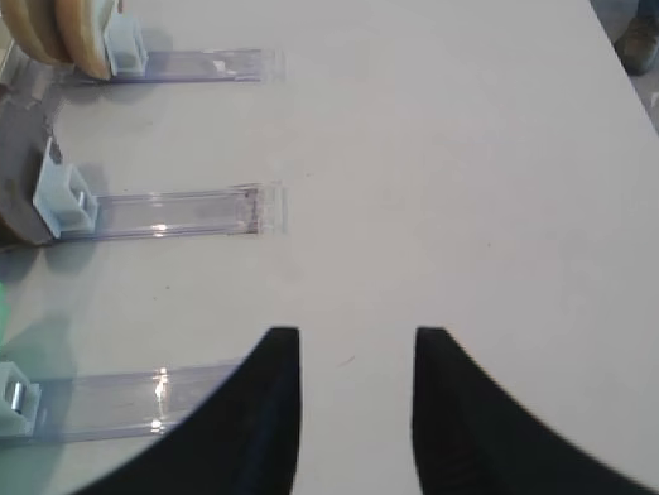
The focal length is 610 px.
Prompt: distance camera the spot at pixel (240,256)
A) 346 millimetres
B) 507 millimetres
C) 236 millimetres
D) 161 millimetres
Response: A) 346 millimetres

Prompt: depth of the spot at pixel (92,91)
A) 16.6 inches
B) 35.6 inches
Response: A) 16.6 inches

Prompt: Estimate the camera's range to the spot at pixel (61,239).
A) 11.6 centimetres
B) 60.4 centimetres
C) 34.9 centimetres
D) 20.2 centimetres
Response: C) 34.9 centimetres

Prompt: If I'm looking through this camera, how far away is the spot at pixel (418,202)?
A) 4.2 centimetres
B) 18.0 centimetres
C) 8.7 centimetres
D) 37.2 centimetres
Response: D) 37.2 centimetres

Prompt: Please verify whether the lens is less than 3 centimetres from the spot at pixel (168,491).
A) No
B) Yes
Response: A) No

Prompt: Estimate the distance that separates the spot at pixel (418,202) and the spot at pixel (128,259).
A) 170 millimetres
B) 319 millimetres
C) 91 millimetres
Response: A) 170 millimetres

